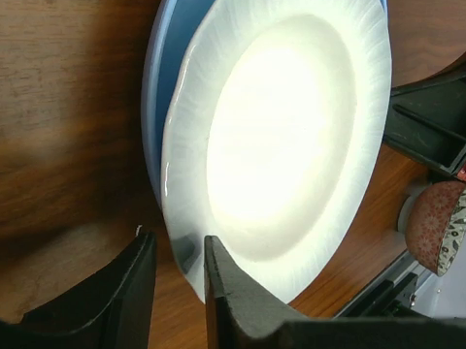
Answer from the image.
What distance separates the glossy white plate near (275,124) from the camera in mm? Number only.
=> 207
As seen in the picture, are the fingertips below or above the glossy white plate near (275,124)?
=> below
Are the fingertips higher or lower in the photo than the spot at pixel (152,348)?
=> higher
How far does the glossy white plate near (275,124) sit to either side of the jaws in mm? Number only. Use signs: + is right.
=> +50
